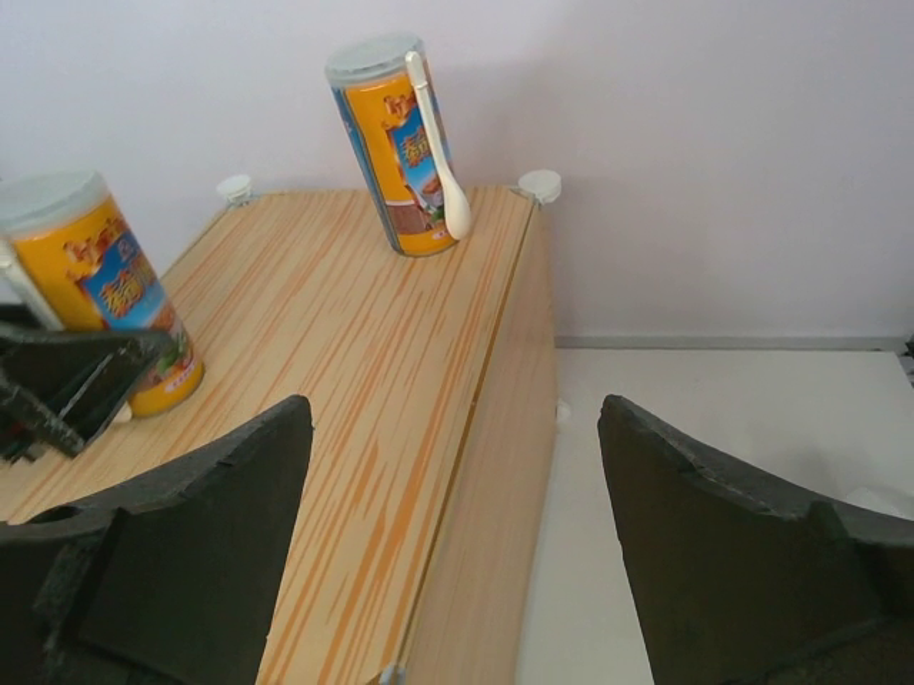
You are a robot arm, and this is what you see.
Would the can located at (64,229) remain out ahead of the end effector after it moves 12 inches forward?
nope

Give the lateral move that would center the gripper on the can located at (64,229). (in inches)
7.9 inches left

